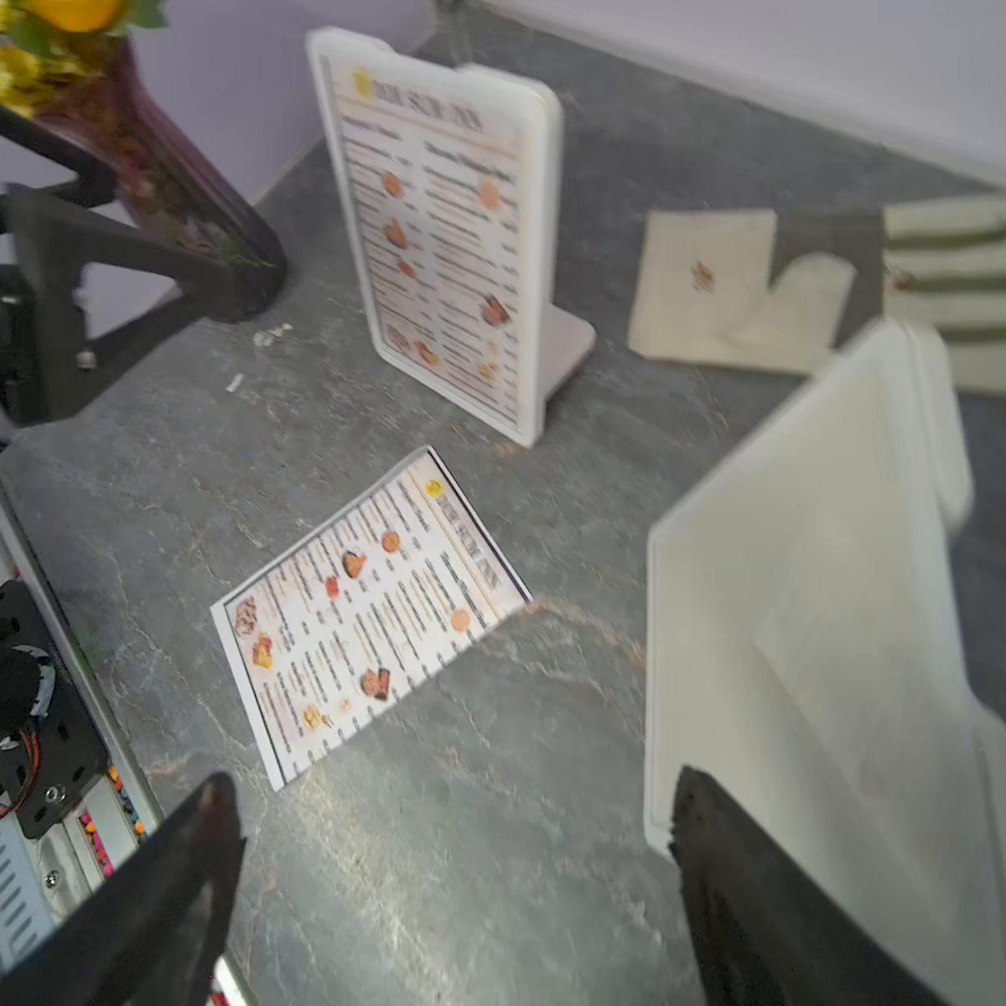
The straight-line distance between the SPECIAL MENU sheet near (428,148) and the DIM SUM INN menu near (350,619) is 28.5 cm.
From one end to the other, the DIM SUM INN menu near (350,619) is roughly 20.7 cm.
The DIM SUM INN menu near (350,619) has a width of 13.9 cm.
